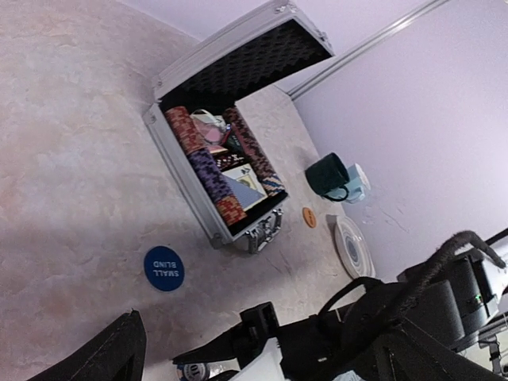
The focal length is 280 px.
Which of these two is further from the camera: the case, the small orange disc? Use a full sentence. For the case versus the small orange disc, the deeper object is the small orange disc.
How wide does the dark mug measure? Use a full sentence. The width across the dark mug works out to 9.9 centimetres.
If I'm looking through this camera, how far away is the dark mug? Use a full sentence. From where the picture was taken, the dark mug is about 67.7 centimetres away.
